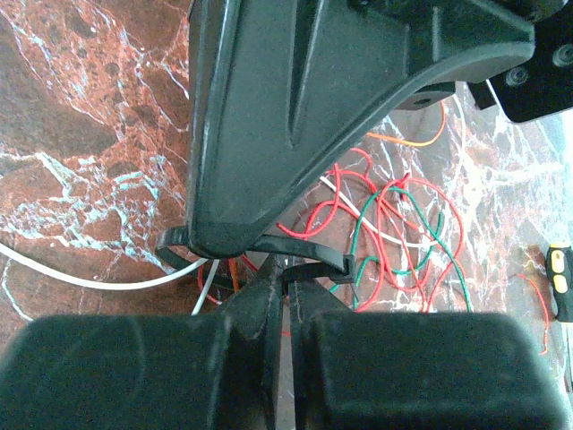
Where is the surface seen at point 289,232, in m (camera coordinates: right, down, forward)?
(0.000, 0.007, 0.172)

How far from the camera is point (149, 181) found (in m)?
0.135

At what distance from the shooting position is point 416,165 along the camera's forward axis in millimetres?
248

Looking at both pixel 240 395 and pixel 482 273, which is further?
pixel 482 273

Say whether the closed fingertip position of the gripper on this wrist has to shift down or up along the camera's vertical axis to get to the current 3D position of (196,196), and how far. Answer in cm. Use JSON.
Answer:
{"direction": "up", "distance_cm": 2.3}

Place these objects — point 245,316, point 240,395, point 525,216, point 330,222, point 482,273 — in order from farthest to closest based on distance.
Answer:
point 525,216
point 482,273
point 330,222
point 245,316
point 240,395

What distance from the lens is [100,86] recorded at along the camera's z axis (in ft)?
0.422

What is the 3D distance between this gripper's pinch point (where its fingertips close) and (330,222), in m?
0.052

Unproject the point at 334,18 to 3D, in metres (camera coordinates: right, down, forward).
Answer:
(0.012, -0.051, 0.089)

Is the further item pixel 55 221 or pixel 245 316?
pixel 55 221

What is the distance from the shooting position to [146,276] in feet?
0.424

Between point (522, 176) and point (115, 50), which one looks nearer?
point (115, 50)

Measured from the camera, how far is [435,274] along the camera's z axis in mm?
244

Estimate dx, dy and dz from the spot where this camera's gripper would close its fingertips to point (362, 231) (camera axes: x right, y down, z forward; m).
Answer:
(0.048, -0.010, 0.056)

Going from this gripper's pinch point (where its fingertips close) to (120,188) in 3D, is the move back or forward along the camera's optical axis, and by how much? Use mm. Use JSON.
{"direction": "back", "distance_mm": 21}

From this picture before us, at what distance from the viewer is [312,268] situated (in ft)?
0.382

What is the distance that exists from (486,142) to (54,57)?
13.14 inches

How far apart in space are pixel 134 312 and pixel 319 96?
9.7 cm

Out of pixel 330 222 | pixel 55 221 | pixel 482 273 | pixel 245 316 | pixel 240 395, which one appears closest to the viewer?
pixel 240 395

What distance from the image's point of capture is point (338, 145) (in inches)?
3.49

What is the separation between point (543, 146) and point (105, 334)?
20.22 inches

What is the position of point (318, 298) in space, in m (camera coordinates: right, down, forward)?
(0.008, 0.021, 0.092)

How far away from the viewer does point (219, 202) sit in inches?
3.12

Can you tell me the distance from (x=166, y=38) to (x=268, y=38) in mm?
88

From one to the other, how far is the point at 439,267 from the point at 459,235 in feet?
0.135

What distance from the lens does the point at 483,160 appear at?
0.313 m
